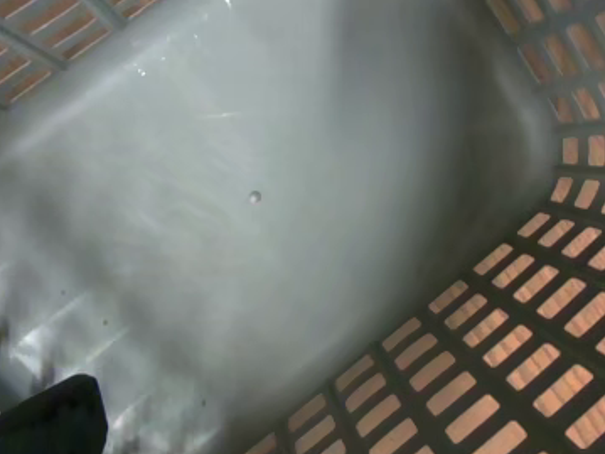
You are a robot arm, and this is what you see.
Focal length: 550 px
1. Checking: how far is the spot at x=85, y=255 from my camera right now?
The depth is 329 mm.
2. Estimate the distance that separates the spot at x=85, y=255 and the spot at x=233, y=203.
~89 mm
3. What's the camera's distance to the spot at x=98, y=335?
Close to 336 mm.
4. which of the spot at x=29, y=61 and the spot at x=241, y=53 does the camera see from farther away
That would be the spot at x=241, y=53.
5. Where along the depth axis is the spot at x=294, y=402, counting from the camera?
I'd say 349 mm.
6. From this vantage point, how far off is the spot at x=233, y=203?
Roughly 332 mm from the viewpoint.
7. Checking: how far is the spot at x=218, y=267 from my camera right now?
That's 336 mm.
